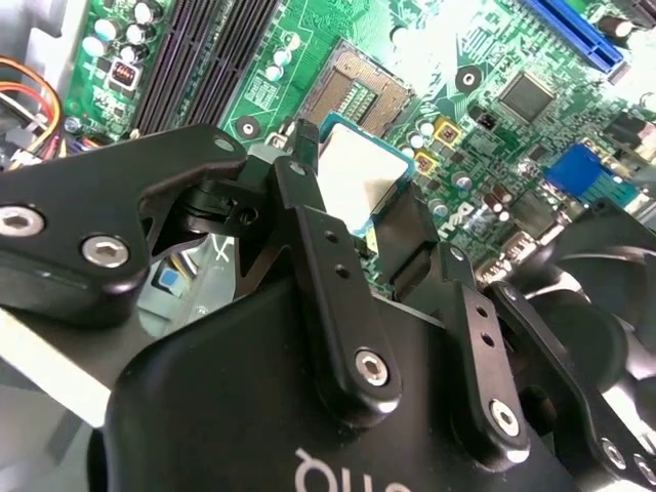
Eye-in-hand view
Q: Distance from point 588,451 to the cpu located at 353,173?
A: roughly 107 mm
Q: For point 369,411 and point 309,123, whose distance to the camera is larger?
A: point 309,123
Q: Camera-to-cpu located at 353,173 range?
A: roughly 152 mm
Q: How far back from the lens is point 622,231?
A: roughly 151 mm
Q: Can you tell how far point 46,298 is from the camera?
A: roughly 61 mm
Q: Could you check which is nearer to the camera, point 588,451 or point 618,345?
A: point 588,451
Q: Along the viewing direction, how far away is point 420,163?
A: roughly 201 mm
